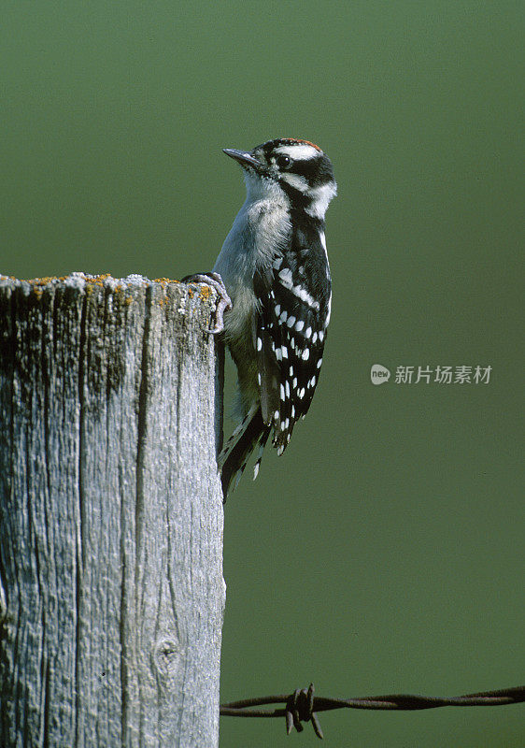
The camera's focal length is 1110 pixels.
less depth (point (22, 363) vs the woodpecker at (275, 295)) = Point (22, 363)
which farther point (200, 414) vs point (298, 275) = Point (298, 275)
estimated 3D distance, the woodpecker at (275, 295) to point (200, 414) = 15 cm
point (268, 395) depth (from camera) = 44 cm
